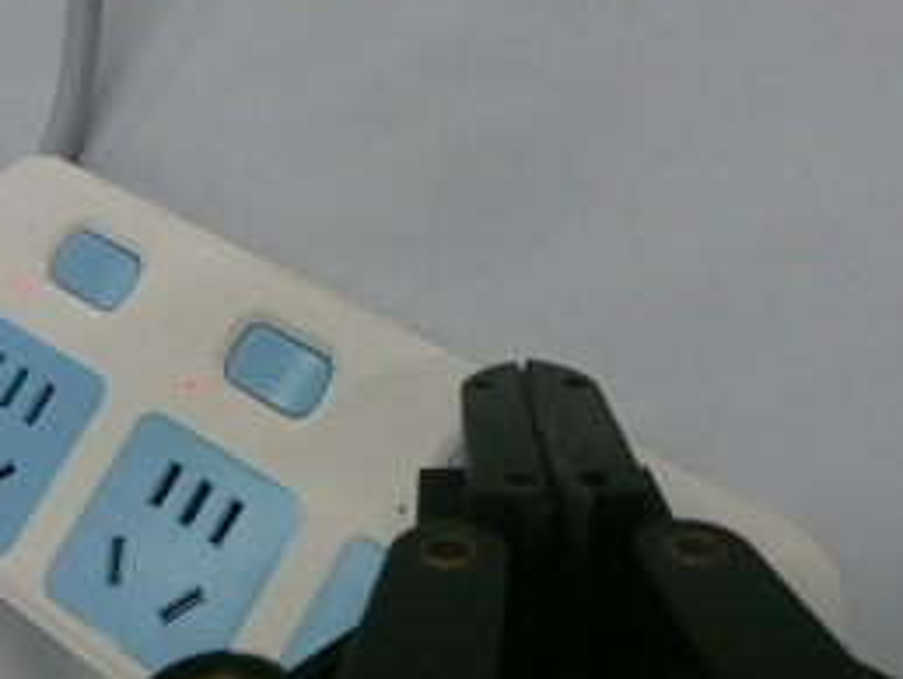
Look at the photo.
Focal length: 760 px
<question>Tell me the width of the blue switch in the real world. In centimeters, please. Number only.</question>
<answer>1.1</answer>
<question>Let me know the depth of the blue switch. In centimeters, please. Number only.</question>
<answer>12.5</answer>
<question>Need depth of the white power strip from the camera. In centimeters, please. Number only.</question>
<answer>12.0</answer>
